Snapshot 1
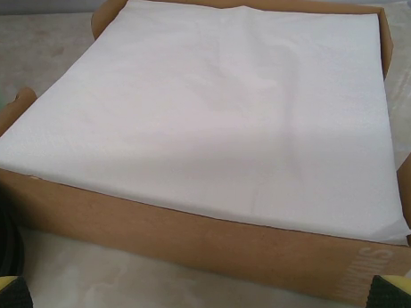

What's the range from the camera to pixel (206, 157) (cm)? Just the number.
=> 17.7
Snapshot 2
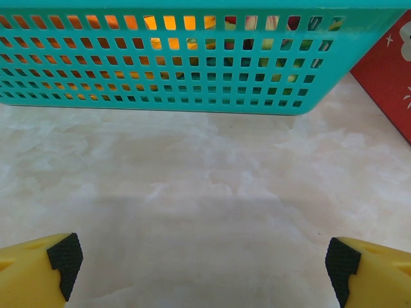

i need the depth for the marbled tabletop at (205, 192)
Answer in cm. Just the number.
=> 17.0
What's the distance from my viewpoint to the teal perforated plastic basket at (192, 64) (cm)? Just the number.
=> 16.1
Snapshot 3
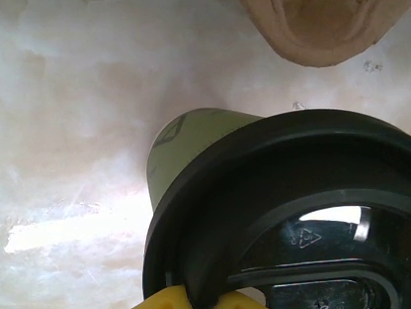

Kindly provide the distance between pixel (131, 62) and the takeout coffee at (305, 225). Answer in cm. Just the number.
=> 14.3
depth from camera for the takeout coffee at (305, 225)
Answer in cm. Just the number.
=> 8.7
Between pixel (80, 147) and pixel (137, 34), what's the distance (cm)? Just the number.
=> 6.5
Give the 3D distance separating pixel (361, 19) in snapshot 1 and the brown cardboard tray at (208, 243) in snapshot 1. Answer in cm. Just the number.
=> 20.9
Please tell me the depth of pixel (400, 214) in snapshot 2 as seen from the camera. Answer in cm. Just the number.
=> 15.5
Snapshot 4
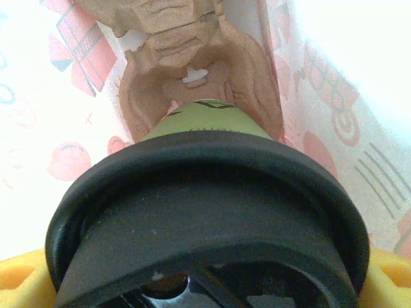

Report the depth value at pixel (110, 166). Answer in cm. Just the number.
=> 6.3
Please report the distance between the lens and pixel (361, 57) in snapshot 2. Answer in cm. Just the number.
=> 14.4
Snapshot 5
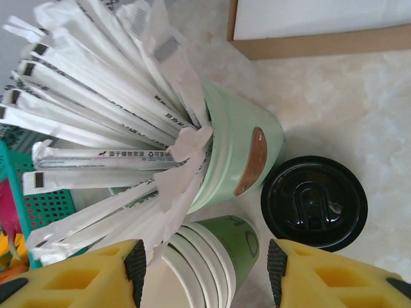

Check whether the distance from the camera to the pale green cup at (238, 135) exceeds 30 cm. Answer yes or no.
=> No
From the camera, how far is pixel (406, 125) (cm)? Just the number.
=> 22.0
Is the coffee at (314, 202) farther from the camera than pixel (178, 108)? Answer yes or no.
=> Yes
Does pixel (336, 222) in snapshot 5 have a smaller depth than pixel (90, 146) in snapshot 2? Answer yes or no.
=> No
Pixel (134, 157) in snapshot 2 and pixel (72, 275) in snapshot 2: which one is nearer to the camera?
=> pixel (72, 275) in snapshot 2
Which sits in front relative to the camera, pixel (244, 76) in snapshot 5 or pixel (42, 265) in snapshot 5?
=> pixel (244, 76) in snapshot 5
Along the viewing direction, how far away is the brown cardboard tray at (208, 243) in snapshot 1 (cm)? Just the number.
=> 16.0
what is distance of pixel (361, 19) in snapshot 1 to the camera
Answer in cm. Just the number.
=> 26.3
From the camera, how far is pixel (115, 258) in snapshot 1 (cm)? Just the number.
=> 18.8
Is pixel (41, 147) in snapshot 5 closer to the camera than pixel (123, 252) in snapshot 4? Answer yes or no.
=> No
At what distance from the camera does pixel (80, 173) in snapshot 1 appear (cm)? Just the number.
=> 16.5
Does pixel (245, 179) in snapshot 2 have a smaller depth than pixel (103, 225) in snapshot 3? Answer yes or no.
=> Yes
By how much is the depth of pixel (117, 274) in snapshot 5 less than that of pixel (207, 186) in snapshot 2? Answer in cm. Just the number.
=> 10.4
